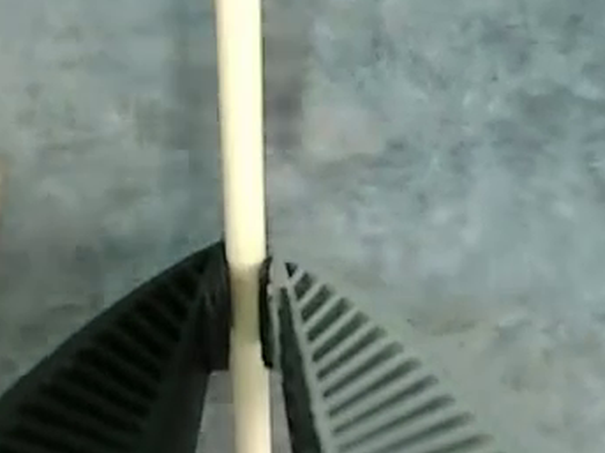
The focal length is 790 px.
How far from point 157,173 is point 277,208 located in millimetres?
20

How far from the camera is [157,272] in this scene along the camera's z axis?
0.132 meters

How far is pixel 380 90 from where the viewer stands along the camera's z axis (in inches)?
4.57

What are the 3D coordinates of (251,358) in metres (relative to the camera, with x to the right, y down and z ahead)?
(-0.008, 0.021, 0.127)

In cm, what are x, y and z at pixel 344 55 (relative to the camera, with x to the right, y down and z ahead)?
(0.6, -2.5, 11.4)

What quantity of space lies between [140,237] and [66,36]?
0.034 m

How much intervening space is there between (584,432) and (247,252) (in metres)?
0.068

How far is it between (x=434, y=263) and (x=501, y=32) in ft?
0.125

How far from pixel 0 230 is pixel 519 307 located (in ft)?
0.280

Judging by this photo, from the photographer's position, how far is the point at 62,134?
121mm

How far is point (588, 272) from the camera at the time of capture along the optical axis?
12.9 cm

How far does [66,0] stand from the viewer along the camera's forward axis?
11.1 cm

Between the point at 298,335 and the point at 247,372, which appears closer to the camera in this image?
the point at 298,335

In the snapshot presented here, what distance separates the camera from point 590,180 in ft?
0.399

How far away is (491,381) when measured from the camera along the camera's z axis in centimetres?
13.9

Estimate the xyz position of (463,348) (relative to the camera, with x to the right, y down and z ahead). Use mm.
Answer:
(27, 20, 136)

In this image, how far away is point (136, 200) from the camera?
0.126 meters

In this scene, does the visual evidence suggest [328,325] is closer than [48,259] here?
Yes

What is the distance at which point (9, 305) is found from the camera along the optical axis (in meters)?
0.136

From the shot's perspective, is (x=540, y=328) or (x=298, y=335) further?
(x=540, y=328)
